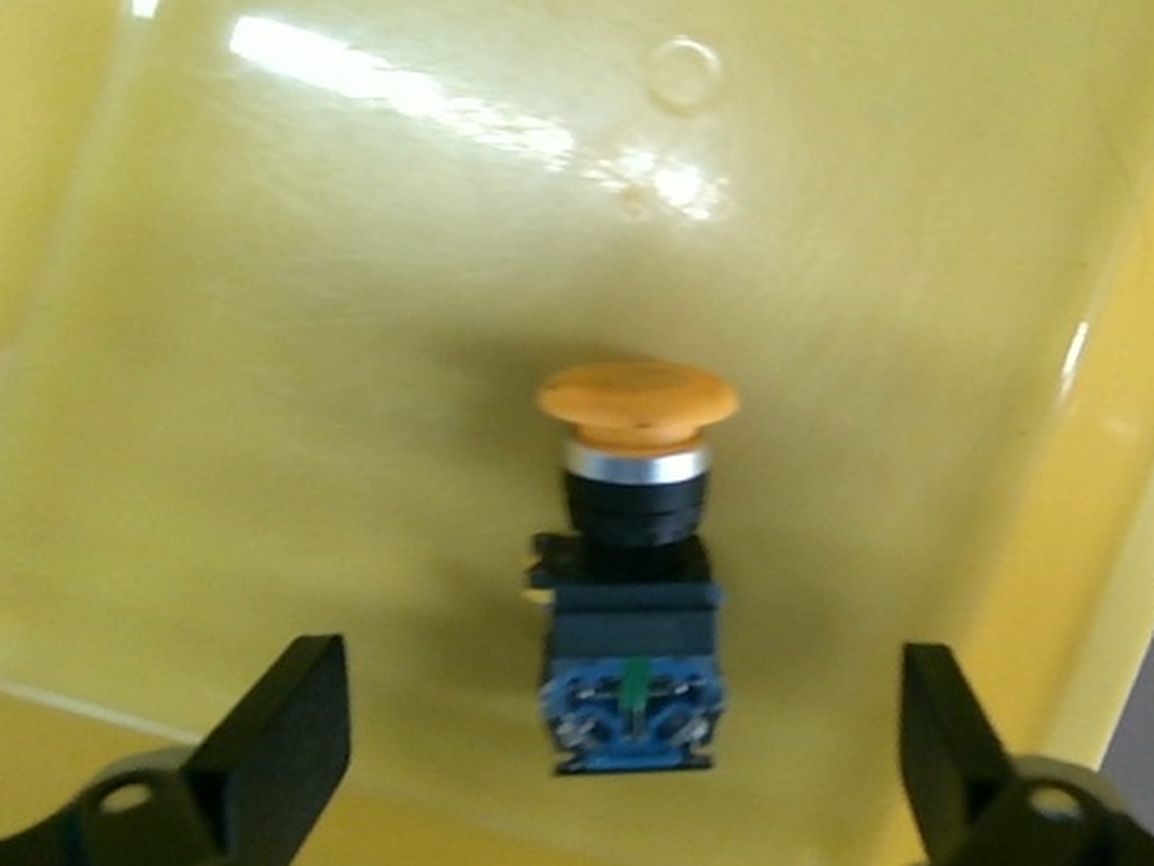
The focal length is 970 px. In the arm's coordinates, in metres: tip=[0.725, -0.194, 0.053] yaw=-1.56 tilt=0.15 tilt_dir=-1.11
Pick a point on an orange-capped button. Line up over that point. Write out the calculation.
Orange-capped button: pixel (634, 576)
Where the gripper would land: (623, 622)
Error right in the picture ≈ 0.002 m
Error up in the picture ≈ 0.008 m
Picture right, in the arm's axes = (cos(yaw), sin(yaw)) = (cos(-1.56), sin(-1.56)) = (0.011, -1.000)
Picture up, in the arm's axes = (-sin(yaw), cos(yaw)) = (1.000, 0.011)
Move = error right × picture right + error up × picture up = 0.002 × (0.011, -1.000) + 0.008 × (1.000, 0.011) = (0.008, -0.002) m
New position = tip + move = (0.725, -0.194) + (0.008, -0.002) = (0.733, -0.196) m
Distance to move = √(0.008² + (-0.002)²) = 0.008 m
Lined up to begin with (within 0.02 m)? 0.008 < 0.02, so yes
